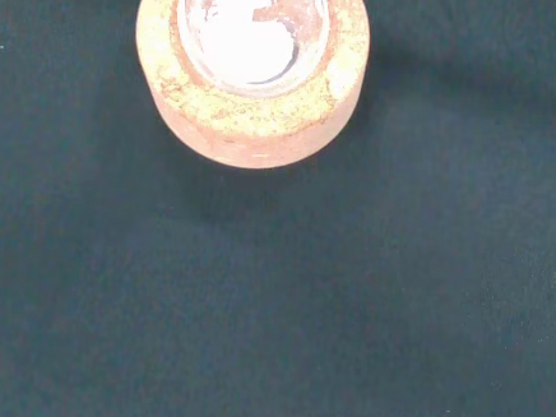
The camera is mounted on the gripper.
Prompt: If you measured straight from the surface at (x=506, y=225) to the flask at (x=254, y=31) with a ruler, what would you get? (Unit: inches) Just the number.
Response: 4

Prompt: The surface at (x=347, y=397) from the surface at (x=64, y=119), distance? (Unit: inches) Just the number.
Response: 6

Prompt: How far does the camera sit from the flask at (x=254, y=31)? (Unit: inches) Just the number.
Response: 10

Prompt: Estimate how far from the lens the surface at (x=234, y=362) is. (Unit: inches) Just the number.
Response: 10

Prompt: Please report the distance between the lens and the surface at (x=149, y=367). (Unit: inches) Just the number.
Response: 10

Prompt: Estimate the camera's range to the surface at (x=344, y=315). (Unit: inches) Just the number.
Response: 10

